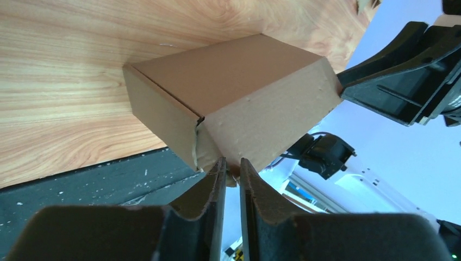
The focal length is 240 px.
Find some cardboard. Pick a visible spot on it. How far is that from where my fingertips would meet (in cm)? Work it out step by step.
Where the fingertips would meet: pixel (232, 160), depth ≈ 14.9 cm
Cardboard: pixel (229, 98), depth ≈ 15.7 cm
Ahead = object depth - fingertip depth = 15.7 - 14.9 = 0.8 cm
Right of the fingertips ≈ -0.2 cm
Down from the fingertips ≈ -4.1 cm
Straight-line distance = √(ahead² + right² + down²) = √(0.8² + (-0.2)² + (-4.1)²) = 4.2 cm
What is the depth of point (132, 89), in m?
0.191
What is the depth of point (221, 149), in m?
0.143
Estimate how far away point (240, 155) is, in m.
0.150
